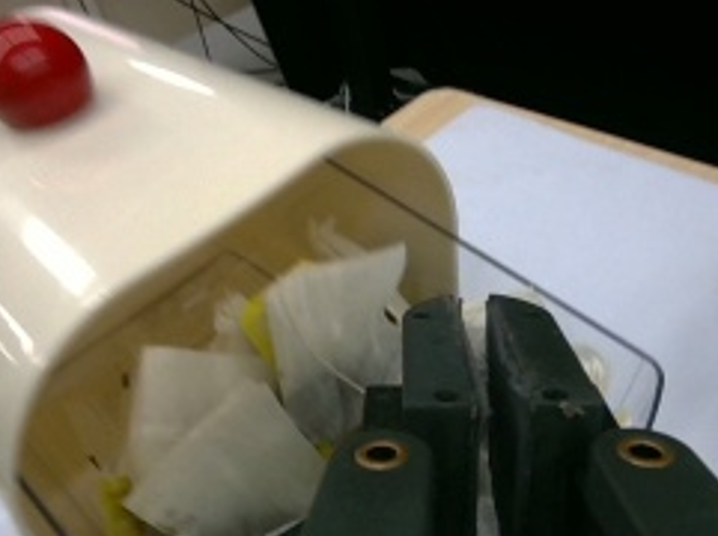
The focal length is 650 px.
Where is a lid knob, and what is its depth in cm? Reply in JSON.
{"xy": [28, 72], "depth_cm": 14.8}
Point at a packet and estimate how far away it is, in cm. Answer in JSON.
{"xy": [347, 311], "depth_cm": 15.3}
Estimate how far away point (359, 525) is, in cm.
6.1
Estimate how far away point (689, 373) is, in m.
0.35
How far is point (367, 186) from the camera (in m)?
0.20
